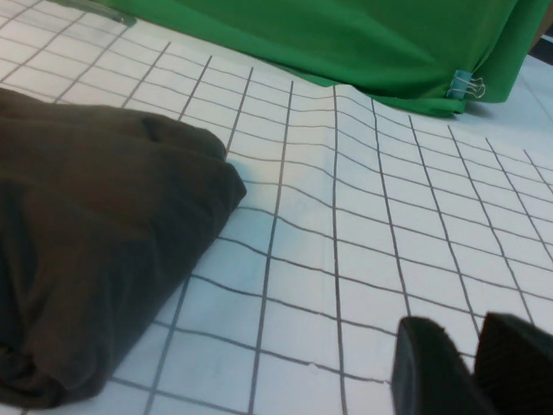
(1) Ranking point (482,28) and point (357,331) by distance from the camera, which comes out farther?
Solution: point (482,28)
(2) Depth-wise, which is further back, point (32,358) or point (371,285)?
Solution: point (371,285)
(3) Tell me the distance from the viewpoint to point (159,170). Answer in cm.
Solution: 32.0
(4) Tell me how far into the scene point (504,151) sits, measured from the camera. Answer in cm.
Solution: 61.0
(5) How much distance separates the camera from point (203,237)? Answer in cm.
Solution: 32.0
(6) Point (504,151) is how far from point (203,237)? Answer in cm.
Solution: 42.3
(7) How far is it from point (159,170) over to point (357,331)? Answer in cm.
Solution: 15.3
